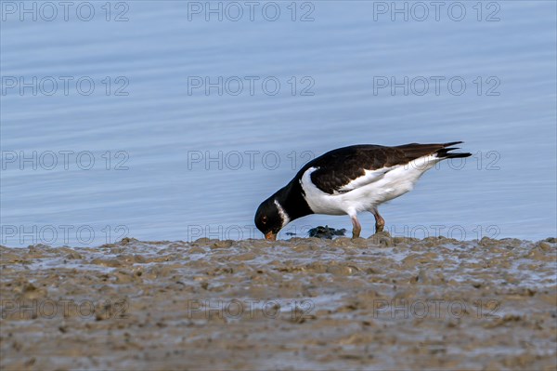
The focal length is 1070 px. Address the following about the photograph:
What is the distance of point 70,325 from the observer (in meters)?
7.66

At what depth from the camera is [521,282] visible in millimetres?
8812

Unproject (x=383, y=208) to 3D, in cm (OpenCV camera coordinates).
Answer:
(150, 33, 1517)

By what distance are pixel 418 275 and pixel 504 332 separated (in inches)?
68.8

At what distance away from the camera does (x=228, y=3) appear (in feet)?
84.1

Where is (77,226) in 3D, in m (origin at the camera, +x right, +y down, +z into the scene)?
(-2.72, 0.55, 14.41)

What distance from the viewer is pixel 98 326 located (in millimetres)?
7613

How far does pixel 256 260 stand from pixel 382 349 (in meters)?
3.25

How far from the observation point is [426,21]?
23.9 meters

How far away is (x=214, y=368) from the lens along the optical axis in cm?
668

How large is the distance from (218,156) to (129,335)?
388 inches

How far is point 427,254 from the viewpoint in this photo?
9.96 meters

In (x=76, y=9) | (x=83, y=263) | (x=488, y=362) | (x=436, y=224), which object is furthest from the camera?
(x=76, y=9)

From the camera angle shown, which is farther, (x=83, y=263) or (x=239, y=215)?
(x=239, y=215)

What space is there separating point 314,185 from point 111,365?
21.4ft

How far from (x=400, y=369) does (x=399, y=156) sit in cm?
650

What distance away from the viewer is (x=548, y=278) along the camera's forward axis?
29.5 ft

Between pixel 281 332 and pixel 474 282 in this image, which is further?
pixel 474 282

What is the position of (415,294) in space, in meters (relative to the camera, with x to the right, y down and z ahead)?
(1.07, 0.85, 8.33)

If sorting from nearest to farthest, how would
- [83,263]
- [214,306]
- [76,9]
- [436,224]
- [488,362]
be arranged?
[488,362]
[214,306]
[83,263]
[436,224]
[76,9]

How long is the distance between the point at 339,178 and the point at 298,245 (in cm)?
211

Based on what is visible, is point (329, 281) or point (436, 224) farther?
point (436, 224)

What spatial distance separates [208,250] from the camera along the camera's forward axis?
1070 cm
